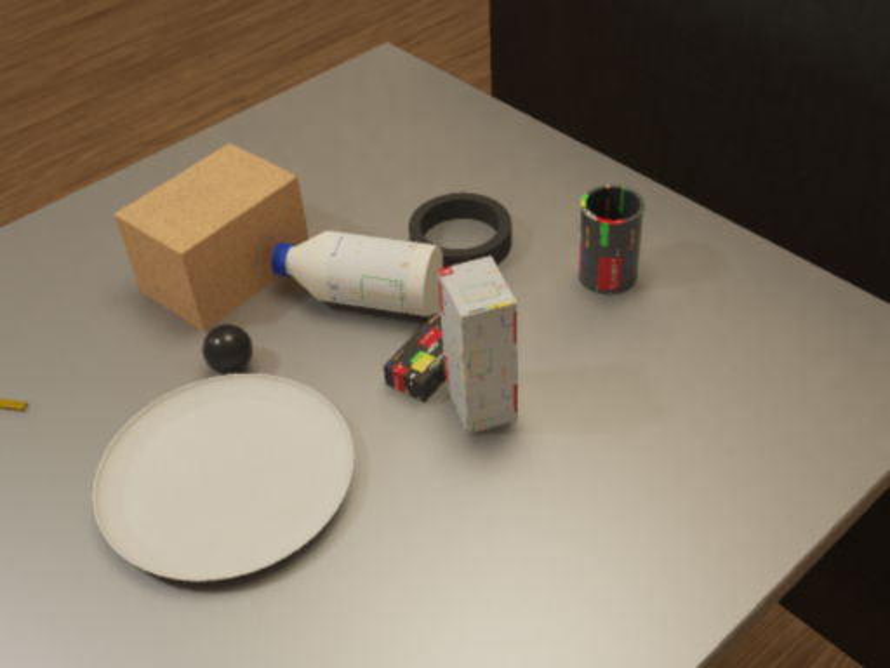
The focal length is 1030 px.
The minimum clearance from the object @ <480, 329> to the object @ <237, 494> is 4 inches.
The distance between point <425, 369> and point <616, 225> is 8 inches.
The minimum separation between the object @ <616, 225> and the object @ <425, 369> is 5 inches.
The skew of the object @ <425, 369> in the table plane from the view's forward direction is 38 deg.
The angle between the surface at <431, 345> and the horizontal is 0 deg.
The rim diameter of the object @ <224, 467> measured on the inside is 8 inches.
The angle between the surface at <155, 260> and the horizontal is 90 deg.
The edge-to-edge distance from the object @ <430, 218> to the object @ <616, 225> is 3 inches.
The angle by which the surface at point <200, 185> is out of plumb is 90 deg.
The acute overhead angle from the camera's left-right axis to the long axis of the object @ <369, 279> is 15 deg.
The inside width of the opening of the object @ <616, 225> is 2 inches.
